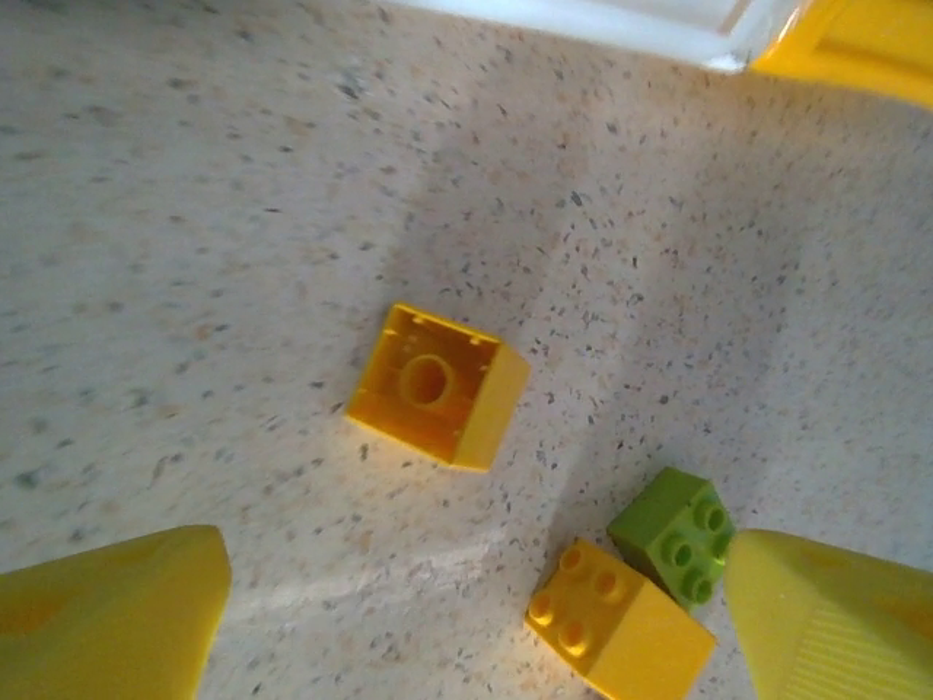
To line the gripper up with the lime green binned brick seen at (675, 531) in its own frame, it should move 62 millimeters to the right and 57 millimeters down.
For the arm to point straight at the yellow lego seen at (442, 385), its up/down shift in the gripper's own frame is 3 millimeters up.
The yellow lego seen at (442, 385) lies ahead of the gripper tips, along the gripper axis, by 50 millimeters.
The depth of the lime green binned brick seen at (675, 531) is 175 millimeters.
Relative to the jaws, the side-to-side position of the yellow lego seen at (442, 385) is 8 millimeters to the left.
